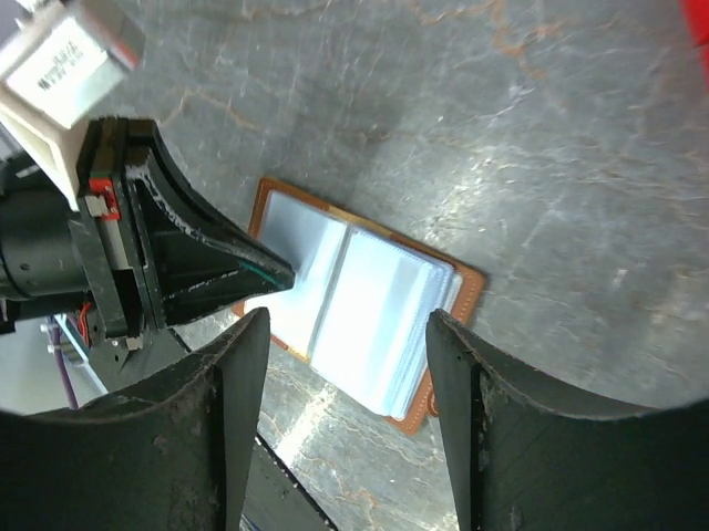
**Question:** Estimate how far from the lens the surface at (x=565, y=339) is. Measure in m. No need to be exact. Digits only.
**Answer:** 0.21

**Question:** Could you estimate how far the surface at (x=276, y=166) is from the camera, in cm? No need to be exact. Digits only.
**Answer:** 29

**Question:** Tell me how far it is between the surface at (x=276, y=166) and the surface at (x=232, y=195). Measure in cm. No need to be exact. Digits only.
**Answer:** 5

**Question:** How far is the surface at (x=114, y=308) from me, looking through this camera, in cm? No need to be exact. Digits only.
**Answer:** 21

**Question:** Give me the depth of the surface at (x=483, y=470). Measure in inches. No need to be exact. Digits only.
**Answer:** 3

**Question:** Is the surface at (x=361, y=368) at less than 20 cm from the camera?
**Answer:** No

